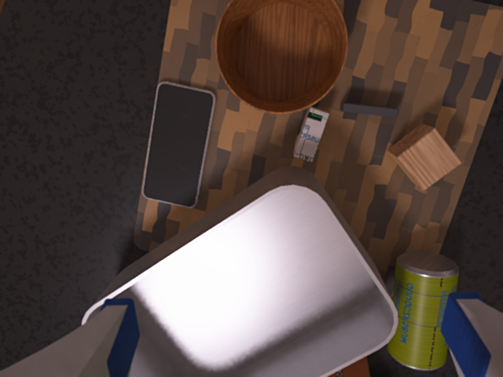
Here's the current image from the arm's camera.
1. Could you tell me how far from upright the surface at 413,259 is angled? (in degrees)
0
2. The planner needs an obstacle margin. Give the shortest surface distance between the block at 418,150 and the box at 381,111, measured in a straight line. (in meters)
0.028
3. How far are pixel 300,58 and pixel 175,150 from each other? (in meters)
0.176
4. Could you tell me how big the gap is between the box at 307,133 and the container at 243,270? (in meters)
0.015
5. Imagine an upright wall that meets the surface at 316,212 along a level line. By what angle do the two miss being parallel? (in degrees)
90
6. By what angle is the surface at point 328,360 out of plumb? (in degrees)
0
